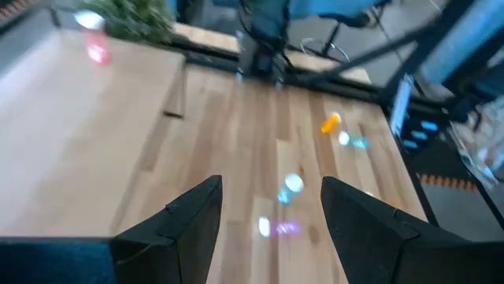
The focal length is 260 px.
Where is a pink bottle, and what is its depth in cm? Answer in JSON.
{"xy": [90, 20], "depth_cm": 32.4}
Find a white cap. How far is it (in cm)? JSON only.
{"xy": [294, 184], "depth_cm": 41.6}
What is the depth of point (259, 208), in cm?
44.1
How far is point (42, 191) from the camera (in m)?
0.236
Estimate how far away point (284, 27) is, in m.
0.582
